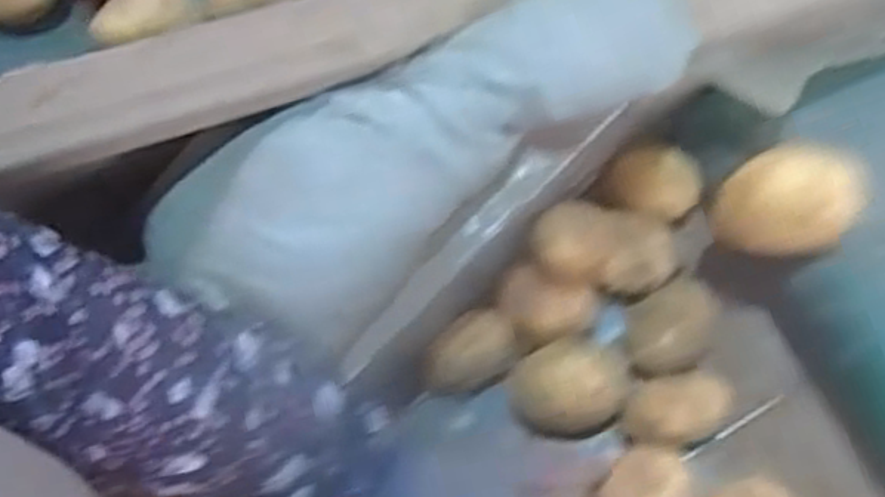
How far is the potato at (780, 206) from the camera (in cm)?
54.7
